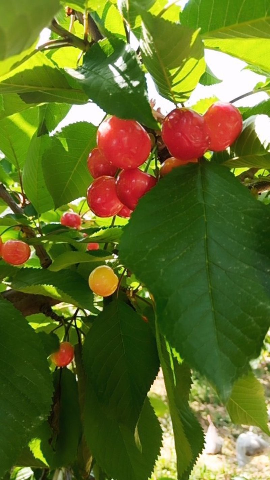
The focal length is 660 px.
Q: Please give distance of the red cherry at pixel <123, 142> from the spot at pixel <54, 156>. Measure in millimeters.
A: 124 millimetres
Q: What's the additional depth of the spot at pixel <54, 156> compared with the spot at pixel <128, 125> in millimeters?
A: 113 millimetres
Q: Compute the depth difference, the spot at pixel <36, 277> minus the spot at pixel <252, 325>. Measure in millimeters.
A: 128 millimetres
Q: Report the depth value at the red cherry at pixel <123, 142>. Measure in millimeters.
A: 279 millimetres
Q: The spot at pixel <252, 325> is how far from the spot at pixel <128, 125> in millimeters?
A: 101 millimetres
